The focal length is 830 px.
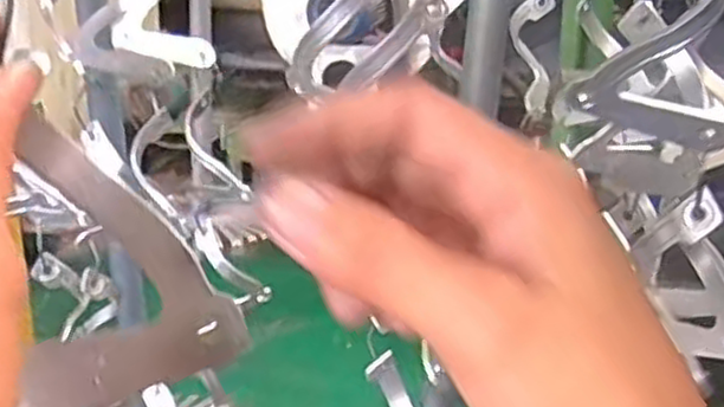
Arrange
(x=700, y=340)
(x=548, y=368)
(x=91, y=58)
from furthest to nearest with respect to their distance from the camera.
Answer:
(x=91, y=58) > (x=700, y=340) > (x=548, y=368)

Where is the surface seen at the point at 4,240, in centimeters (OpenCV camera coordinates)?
(-6.7, 0.7, 16.9)

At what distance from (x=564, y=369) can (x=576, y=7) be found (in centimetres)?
44.7

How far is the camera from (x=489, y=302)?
7.00 inches

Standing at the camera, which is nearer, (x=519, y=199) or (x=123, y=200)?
(x=519, y=199)

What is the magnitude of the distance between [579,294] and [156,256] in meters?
0.113

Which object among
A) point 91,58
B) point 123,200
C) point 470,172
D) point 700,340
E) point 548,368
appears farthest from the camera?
point 91,58

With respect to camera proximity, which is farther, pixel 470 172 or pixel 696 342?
pixel 696 342

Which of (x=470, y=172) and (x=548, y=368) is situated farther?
(x=470, y=172)

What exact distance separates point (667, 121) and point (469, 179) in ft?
0.643

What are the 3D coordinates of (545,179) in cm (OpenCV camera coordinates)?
(4.5, -0.6, 19.9)

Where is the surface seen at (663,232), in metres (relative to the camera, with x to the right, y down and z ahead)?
(0.141, 0.014, 0.378)

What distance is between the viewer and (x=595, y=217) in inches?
7.81

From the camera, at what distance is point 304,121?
0.200 meters

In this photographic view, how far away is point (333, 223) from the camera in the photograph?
0.608 ft

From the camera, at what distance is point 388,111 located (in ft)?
0.665

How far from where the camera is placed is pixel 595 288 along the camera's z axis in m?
0.185

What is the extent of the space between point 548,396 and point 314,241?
60 millimetres

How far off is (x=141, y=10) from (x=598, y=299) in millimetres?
501

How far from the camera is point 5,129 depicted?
188 mm

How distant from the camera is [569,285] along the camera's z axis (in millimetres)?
183

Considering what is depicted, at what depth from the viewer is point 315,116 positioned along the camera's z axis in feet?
0.658
